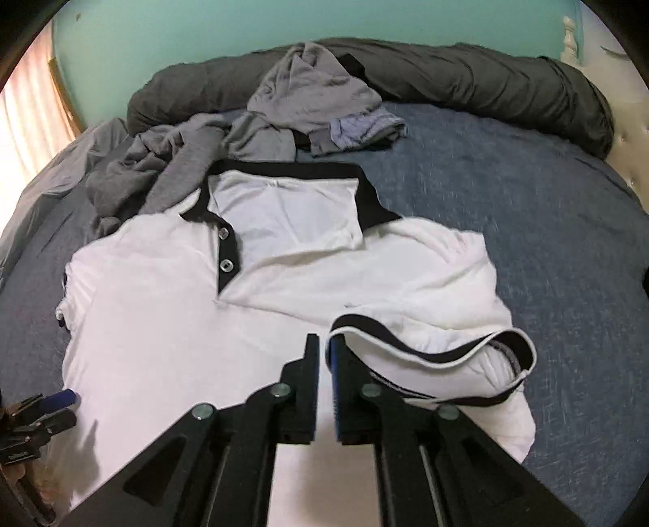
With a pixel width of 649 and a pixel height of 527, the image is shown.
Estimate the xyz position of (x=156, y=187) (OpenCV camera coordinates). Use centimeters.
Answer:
(-27.5, -14.8, 32.3)

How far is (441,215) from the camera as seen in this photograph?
0.852ft

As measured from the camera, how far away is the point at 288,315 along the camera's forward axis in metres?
0.191

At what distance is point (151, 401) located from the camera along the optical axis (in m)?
0.153

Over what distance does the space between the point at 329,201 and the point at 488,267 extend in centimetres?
18.2

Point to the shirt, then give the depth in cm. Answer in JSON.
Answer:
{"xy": [162, 324], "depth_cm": 19.4}

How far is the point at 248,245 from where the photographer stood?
244mm

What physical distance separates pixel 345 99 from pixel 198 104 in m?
0.531

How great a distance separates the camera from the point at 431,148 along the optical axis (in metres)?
0.358

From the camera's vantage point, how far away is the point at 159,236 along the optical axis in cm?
26.3

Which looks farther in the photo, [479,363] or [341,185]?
[341,185]

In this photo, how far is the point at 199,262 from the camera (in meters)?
0.232

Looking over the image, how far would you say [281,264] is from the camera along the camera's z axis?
216 millimetres

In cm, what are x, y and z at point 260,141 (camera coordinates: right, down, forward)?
(-11.9, -25.4, 40.5)

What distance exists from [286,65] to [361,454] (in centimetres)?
74.0

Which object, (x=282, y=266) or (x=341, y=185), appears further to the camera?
(x=341, y=185)

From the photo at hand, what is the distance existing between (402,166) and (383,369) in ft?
0.975

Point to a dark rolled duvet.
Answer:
(487, 73)

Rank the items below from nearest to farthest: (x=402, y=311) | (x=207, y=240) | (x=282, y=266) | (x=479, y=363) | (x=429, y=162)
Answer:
(x=479, y=363) → (x=402, y=311) → (x=282, y=266) → (x=207, y=240) → (x=429, y=162)
